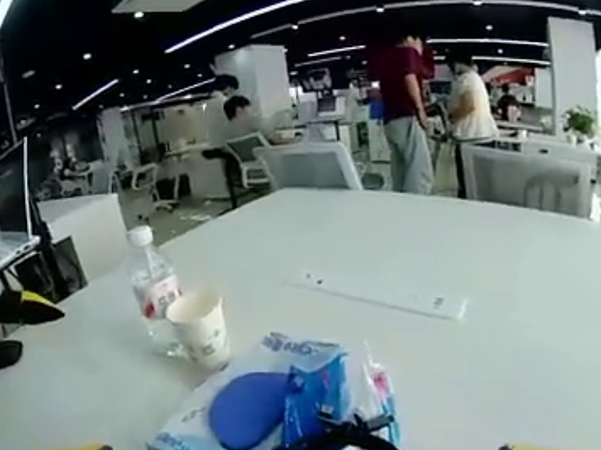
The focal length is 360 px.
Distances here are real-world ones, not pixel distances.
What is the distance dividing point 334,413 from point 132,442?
228 millimetres

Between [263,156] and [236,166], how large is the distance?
234.0 cm

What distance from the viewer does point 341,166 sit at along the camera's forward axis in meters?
1.156

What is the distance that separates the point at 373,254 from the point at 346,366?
0.397 metres

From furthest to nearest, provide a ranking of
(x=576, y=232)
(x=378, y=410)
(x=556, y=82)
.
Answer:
1. (x=556, y=82)
2. (x=576, y=232)
3. (x=378, y=410)

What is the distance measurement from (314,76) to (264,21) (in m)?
2.304

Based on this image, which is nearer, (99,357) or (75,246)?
(99,357)

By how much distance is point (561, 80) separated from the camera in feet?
12.968

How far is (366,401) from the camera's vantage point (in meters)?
0.266

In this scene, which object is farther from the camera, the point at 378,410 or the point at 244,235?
the point at 244,235

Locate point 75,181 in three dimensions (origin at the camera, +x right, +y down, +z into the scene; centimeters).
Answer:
(-332.8, -79.7, 460.2)

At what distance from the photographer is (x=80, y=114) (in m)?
5.178

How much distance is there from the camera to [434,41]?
532.7 centimetres

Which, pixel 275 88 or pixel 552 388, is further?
pixel 275 88

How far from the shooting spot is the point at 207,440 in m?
0.294

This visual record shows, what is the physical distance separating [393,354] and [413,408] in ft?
0.300

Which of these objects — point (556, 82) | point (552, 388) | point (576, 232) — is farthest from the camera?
point (556, 82)

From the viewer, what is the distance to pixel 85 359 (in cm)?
46.1

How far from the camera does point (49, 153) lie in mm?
4870

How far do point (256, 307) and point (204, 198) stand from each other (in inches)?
173.92

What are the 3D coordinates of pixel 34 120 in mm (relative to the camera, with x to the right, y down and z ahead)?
(-4381, -2006, 4657)

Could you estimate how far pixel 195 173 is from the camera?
4.749m

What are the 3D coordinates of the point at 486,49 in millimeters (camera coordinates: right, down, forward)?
(3017, -3073, 4905)
